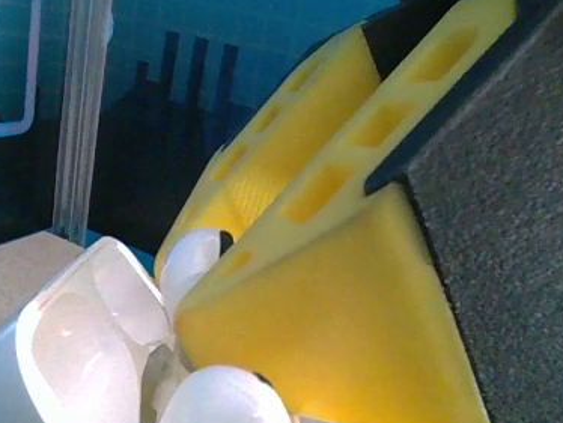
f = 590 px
**Tell me how far it is between the surface at 368,274 and the white charging case near 66,381. [m] Just the number.**
0.033

**how far away is the surface at 429,57 from the camera in this shot
[m] Just the number.**
0.080

**Find the depth of the white charging case near 66,381. [m] Just the number.**
0.057

**Can you tell if the surface at 106,340 is more than 0.11 m away from the camera? (Y/N)**
N

**what's the real distance the surface at 509,3 to the surface at 429,57
[m] Just the number.**
0.011

**I need to know: is the surface at 325,166 over 0.055 m from the camera? (Y/N)**
Y

**Let me check the distance from the surface at 106,340 to the surface at 97,280. [m] Just the number.**
0.011

